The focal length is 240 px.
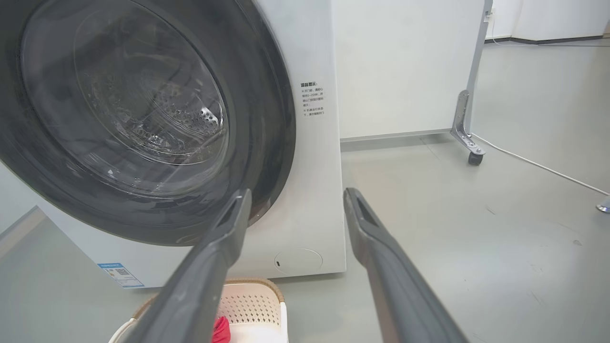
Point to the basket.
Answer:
(252, 302)

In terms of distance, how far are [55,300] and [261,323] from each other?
25.68 inches

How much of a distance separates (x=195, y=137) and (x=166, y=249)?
0.259 metres

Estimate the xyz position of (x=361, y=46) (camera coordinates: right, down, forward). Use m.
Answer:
(0.189, -0.484, 0.785)

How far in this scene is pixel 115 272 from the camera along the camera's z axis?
55.3 cm

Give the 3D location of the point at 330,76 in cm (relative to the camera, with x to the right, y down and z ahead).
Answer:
(3.2, -14.9, 30.8)

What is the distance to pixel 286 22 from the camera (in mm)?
271

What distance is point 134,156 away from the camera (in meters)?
0.425

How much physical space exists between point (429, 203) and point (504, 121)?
77.6cm

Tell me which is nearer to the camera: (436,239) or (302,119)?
(302,119)

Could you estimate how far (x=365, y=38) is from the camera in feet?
2.526

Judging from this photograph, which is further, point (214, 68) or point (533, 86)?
point (533, 86)

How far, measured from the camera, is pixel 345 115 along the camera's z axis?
92.7cm

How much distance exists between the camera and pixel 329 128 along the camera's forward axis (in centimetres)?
34.9

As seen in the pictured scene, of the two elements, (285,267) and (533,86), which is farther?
(533,86)

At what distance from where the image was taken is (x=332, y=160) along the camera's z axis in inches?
15.01

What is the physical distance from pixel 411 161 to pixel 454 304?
0.604 meters

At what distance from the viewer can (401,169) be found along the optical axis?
0.924m
